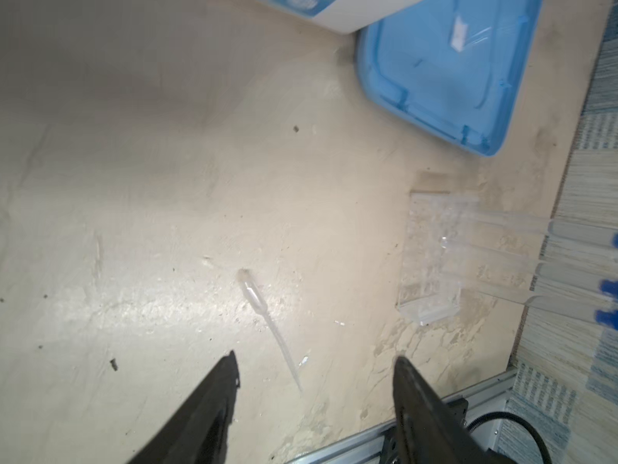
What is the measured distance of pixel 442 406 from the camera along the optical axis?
69mm

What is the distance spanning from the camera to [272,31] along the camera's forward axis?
0.181m

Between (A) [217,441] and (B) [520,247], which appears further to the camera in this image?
(B) [520,247]

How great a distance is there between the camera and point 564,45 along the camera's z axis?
385 mm

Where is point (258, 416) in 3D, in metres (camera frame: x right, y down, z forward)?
(-0.047, 0.160, 0.249)

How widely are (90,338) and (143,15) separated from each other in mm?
187

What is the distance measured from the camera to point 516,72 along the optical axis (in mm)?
318

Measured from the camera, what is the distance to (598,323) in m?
0.215

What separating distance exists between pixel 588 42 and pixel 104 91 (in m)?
0.693

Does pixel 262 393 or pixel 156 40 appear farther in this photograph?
pixel 262 393

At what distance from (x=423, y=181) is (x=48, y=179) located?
1.021ft

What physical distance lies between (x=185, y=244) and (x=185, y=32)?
126 mm

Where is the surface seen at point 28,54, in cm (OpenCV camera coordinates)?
(-14.1, -8.3, 13.1)

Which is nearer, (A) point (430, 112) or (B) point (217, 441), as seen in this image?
(B) point (217, 441)

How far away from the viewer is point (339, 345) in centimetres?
28.0

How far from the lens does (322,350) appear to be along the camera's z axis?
0.886ft

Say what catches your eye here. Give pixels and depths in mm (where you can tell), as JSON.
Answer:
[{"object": "table", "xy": [139, 201], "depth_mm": 167}, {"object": "clear rack", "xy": [428, 257]}]

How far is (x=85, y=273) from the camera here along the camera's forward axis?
16.2 centimetres
